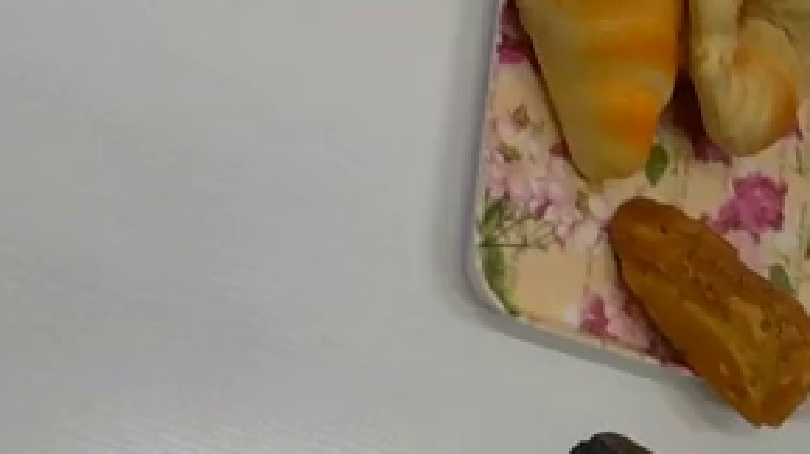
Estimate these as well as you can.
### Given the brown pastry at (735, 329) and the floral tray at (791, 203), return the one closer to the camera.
the brown pastry

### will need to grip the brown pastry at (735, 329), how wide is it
roughly 0.040 m

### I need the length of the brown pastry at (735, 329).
roughly 0.100 m

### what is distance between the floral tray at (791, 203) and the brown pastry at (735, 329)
roughly 0.109 m

